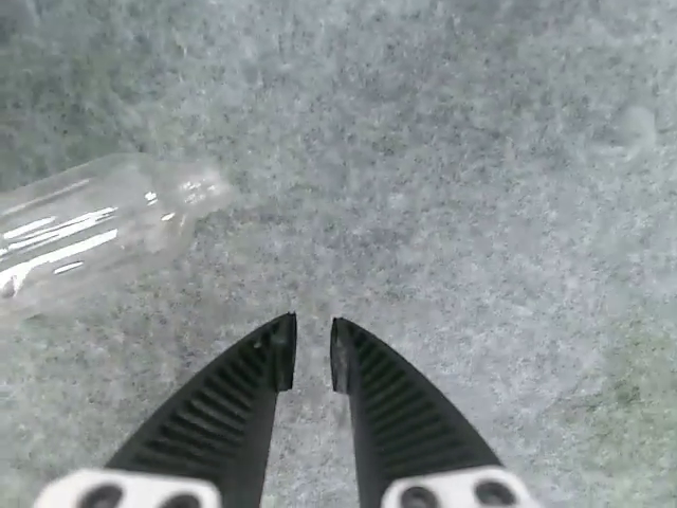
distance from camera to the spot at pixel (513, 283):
8.6 inches
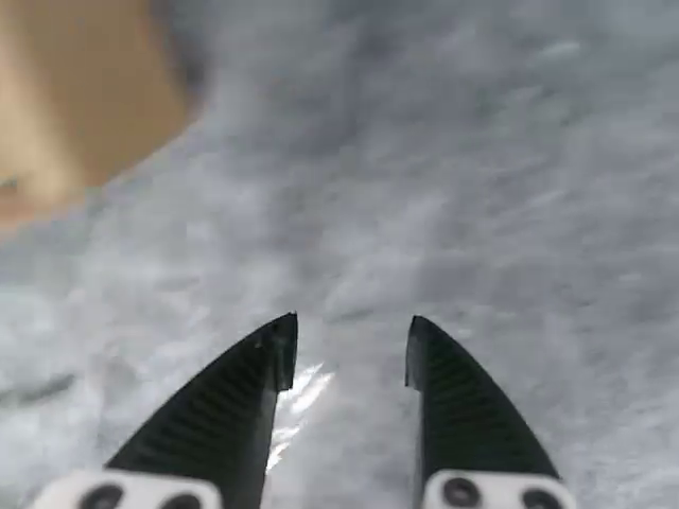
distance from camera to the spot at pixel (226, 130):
4.7 inches
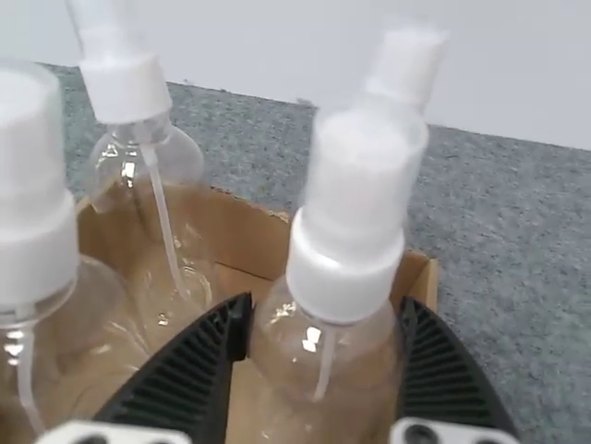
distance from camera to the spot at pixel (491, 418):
2.8 inches
